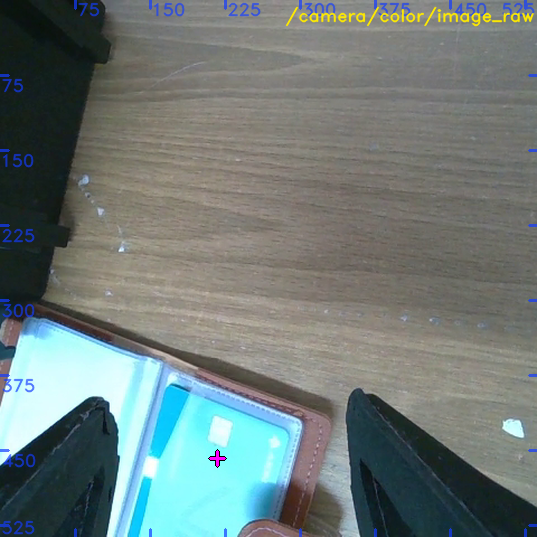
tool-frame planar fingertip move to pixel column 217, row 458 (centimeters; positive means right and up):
[-0.5, -7.1]
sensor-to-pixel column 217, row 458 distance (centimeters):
17.3
